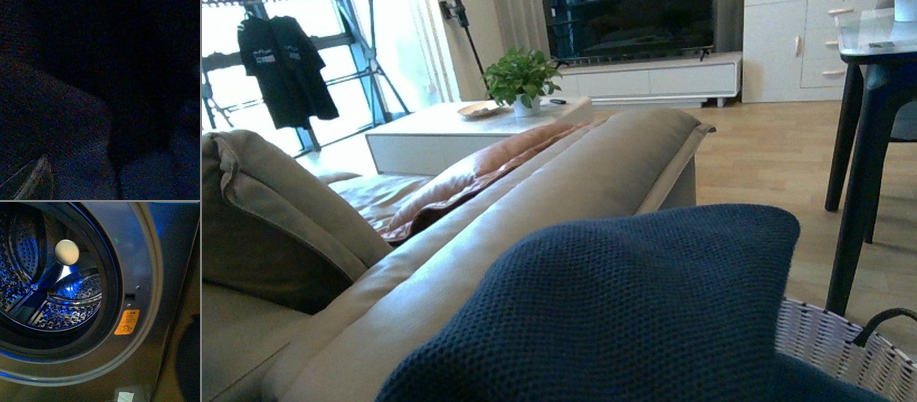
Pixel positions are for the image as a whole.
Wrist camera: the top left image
Prompt: From the camera's point of view, is pixel (84, 135) more than 5 centimeters away? Return JSON.
Response: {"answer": true}

Prompt: What depth does the camera see pixel (22, 180) at? Measure in cm. Return JSON.
Response: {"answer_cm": 9.5}

Prompt: Straight-line distance, pixel (69, 124) to pixel (17, 84)? Measure in cm. Return JSON.
Response: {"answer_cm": 2.1}

Prompt: I'd like the distance from the camera to pixel (17, 84). Measure in cm. Return JSON.
Response: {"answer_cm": 9.9}

Prompt: What's the camera's distance to pixel (7, 49)? Measure in cm. Return JSON.
Response: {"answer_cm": 10.2}

Prompt: Quick one: depth of pixel (69, 124)? Measure in cm. Return JSON.
Response: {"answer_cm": 11.3}

Prompt: How much distance separates the camera from pixel (18, 101)? Measure in cm. Return JSON.
Response: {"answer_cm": 10.1}

